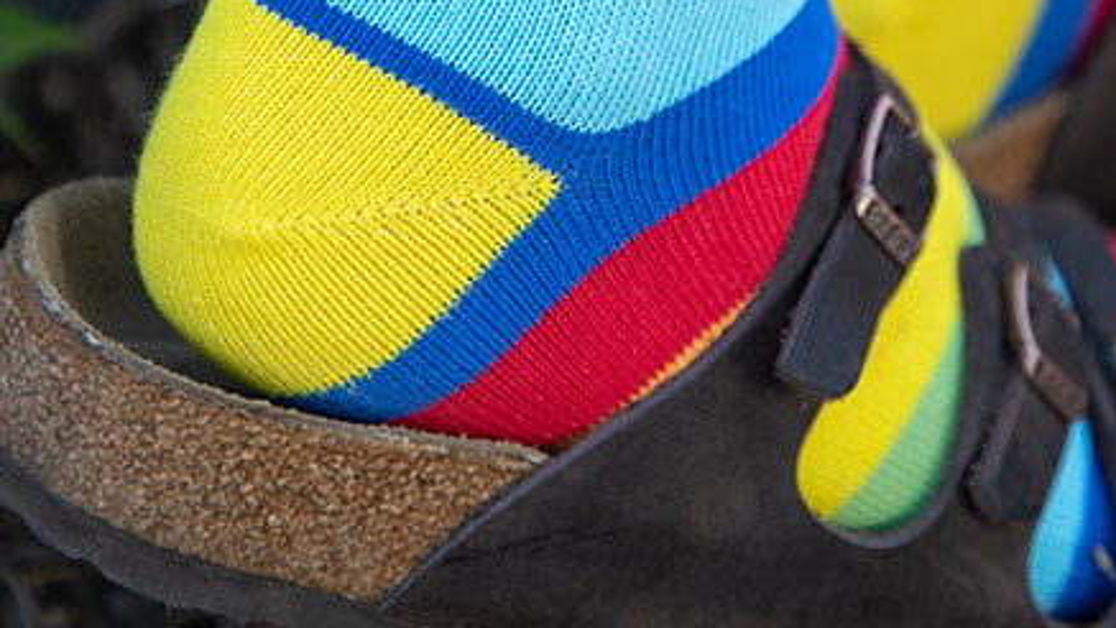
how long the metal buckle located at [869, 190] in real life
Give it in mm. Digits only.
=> 31
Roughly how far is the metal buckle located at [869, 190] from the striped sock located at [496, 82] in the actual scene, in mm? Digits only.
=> 76
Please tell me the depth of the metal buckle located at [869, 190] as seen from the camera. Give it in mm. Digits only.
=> 484
